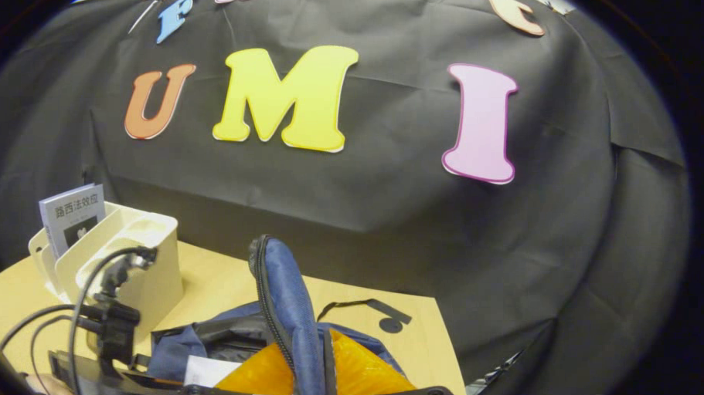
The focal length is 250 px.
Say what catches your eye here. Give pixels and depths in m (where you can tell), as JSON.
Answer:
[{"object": "table", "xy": [225, 285], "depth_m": 0.502}, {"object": "grey book", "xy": [72, 215]}, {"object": "schoolbag", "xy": [186, 342], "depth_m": 0.273}, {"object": "cream bookshelf", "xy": [158, 285], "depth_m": 0.324}, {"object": "black strap", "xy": [389, 311], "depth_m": 0.526}]

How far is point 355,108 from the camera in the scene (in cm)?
53.5

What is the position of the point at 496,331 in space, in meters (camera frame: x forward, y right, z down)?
(0.544, 0.438, 0.398)

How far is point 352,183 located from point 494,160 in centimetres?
31.7

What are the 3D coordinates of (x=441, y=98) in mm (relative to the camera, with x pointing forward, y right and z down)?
(490, 197, -248)

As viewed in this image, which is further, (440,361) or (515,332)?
(515,332)

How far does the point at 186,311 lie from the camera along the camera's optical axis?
1.235 ft

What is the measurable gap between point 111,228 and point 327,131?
0.546 metres

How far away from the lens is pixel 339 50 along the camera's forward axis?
52.0cm

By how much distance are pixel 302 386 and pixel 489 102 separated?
598 millimetres

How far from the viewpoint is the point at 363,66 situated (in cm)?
51.7

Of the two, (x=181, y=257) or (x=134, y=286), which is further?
(x=181, y=257)

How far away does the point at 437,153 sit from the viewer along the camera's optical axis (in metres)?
0.509

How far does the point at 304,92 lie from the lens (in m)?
0.548

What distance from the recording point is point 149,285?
294 millimetres

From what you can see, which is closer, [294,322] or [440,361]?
[294,322]

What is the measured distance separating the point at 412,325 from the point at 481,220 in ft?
1.001

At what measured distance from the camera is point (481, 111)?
467mm
